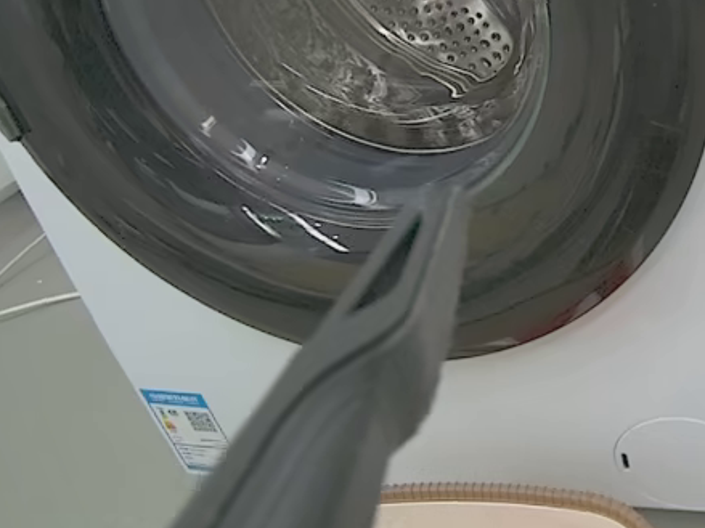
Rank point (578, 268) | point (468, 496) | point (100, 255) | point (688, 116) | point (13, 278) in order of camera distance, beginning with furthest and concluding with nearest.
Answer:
1. point (13, 278)
2. point (100, 255)
3. point (468, 496)
4. point (578, 268)
5. point (688, 116)

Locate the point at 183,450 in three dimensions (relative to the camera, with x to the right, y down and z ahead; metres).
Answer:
(-0.154, 0.177, 0.877)

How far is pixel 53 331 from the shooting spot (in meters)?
1.30

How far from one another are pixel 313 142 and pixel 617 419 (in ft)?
1.05

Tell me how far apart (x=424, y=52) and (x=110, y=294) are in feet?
1.20

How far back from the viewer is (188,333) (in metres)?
0.75

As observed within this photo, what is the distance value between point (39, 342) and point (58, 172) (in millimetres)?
695

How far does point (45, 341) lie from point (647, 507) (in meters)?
0.91

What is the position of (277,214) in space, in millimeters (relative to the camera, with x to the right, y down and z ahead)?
(-53, -38, 625)

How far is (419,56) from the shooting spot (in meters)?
0.55

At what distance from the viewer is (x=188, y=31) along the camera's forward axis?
0.60 meters

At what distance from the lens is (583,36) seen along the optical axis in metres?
0.41

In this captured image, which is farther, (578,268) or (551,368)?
(551,368)

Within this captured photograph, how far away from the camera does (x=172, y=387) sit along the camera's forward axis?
0.81m

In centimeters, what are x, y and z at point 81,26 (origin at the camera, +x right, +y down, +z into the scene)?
(-17.6, -16.0, 58.5)

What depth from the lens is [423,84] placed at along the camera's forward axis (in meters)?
0.56

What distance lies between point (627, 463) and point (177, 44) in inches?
18.49

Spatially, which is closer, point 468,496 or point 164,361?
point 468,496

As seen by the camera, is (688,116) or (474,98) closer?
(688,116)

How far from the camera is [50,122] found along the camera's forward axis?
2.027 ft

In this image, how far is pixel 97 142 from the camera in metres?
0.62

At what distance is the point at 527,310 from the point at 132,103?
312 mm

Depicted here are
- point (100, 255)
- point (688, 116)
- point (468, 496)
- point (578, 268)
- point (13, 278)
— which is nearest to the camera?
point (688, 116)
